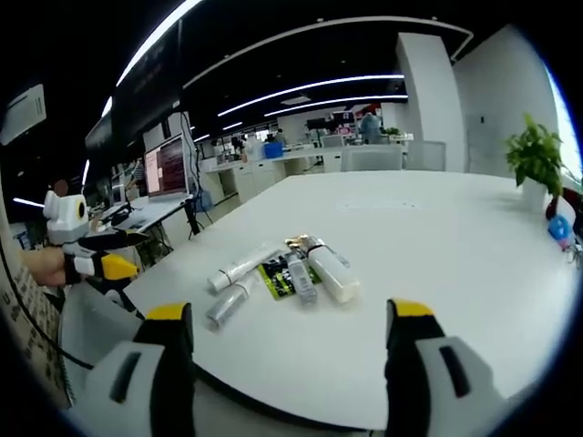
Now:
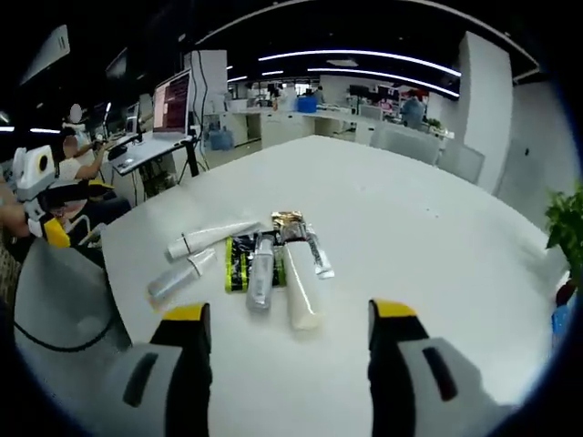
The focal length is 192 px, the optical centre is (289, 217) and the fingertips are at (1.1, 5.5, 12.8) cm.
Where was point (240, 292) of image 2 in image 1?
[287, 296]
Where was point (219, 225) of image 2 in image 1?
[246, 258]
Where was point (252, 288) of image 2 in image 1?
[298, 285]
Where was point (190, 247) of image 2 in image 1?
[231, 278]
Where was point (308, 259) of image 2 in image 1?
[330, 256]
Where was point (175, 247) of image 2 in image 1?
[217, 281]
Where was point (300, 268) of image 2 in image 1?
[326, 264]
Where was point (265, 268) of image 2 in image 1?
[302, 270]
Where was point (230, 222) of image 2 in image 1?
[254, 254]
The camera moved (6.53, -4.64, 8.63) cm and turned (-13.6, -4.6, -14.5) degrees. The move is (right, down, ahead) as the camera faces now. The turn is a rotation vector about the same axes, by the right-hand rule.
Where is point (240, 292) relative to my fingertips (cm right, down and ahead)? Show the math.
Match in image 1: (287, 296)
Lens distortion: small
Without the rotation = (287, 296) rotated by (13.6, 4.6, 14.5) degrees = (289, 246)
Shift in x = 289 - 240 = 49 px
Pixels from centre = 289 - 289 = 0 px
Depth = (focal length · move right - pixels from centre · move ahead) / shift = (192 · 6.53 - 0 · 8.63) / 49 = (1253.76 - 0) / 49 = 1253.76 / 49 = 25.6 cm
Right of the camera ≈ -7.1 cm
Down from the camera ≈ 10.8 cm
From the fingertips = (right, down, depth) - fingertips = (-7.1, 10.8, 25.6) - (1.1, 5.5, 12.8) = (-8.2, 5.3, 12.8) cm
Between the fingers? no
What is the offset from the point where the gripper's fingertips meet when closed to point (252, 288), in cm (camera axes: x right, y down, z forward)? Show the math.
Match in image 1: (298, 285)
Lens distortion: small
Without the rotation = (298, 285) rotated by (13.6, 4.6, 14.5) degrees = (302, 239)
Shift in x = 302 - 252 = 50 px
Pixels from centre = 302 - 289 = 13 px
Depth = (focal length · move right - pixels from centre · move ahead) / shift = (192 · 6.53 - 13 · 8.63) / 50 = (1253.76 - 112.19) / 50 = 1141.57 / 50 = 22.8 cm
Right of the camera ≈ -4.6 cm
Down from the camera ≈ 8.9 cm
From the fingertips = (right, down, depth) - fingertips = (-4.6, 8.9, 22.8) - (1.1, 5.5, 12.8) = (-5.7, 3.4, 10.0) cm
Between the fingers? no
